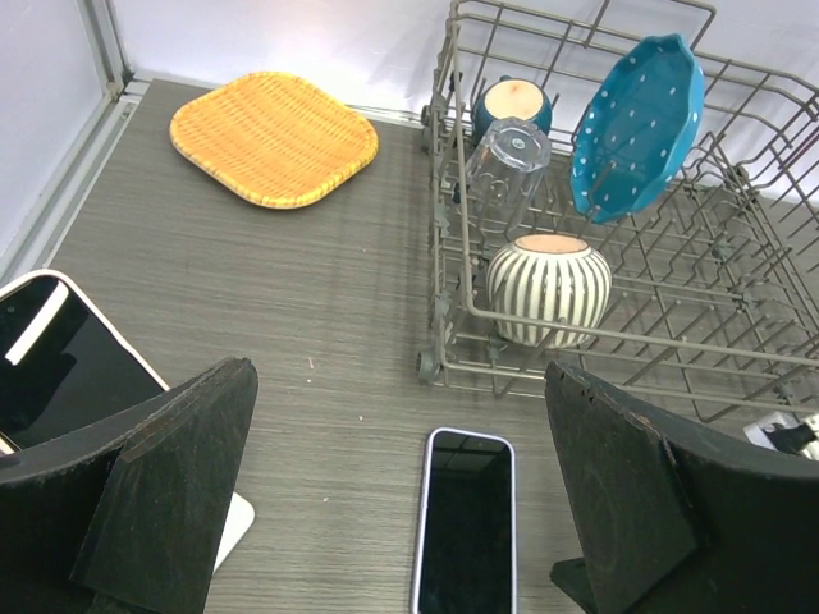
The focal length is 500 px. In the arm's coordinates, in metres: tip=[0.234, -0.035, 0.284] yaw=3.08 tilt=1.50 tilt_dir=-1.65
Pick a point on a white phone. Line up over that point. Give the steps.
White phone: at (465, 574)
Where the gripper would land: (327, 547)
Gap right in the image ≈ 0.100 m
Gap up in the image ≈ -0.017 m
Image right, in the arm's axes = (cos(yaw), sin(yaw)) = (cos(3.08), sin(3.08)) = (-0.998, 0.062)
Image up, in the arm's axes = (-sin(yaw), cos(yaw)) = (-0.062, -0.998)
Move = gap right · image right + gap up · image up = 0.100 · (-0.998, 0.062) + (-0.017) · (-0.062, -0.998) = (-0.099, 0.023) m
Target = tip + move = (0.234, -0.035) + (-0.099, 0.023) = (0.135, -0.012) m
Length of the move = √((-0.099)² + 0.023²) = 0.102 m
Already lined up (within 0.02 m)? 0.102 ≥ 0.02, so no
